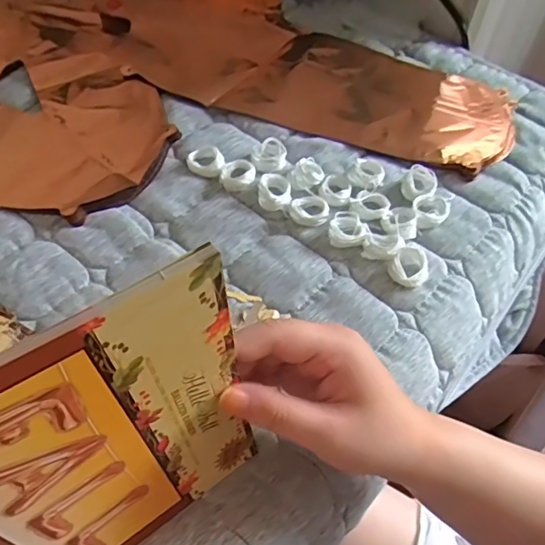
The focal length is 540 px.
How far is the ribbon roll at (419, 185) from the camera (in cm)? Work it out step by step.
Opposite edges: (413, 165), (413, 201)
Real span ≈ 3.0 cm
Apparent span = 201 − 165 = 36 px
Distance = focal length × real span ÷ apparent span = 540 × 3.0 ÷ 36 = 45.0 cm
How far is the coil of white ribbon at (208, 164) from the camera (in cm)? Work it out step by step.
Opposite edges: (185, 163), (226, 163)
Real span ≈ 3.4 cm
Apparent span = 226 − 185 = 41 px
Distance = focal length × real span ÷ apparent span = 540 × 3.4 ÷ 41 = 44.8 cm
